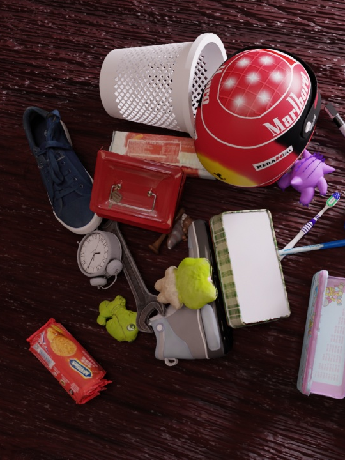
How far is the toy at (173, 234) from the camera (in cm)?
113.0
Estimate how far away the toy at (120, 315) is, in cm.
112.3
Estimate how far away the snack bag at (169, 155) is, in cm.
116.8
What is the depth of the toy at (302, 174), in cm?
109.1
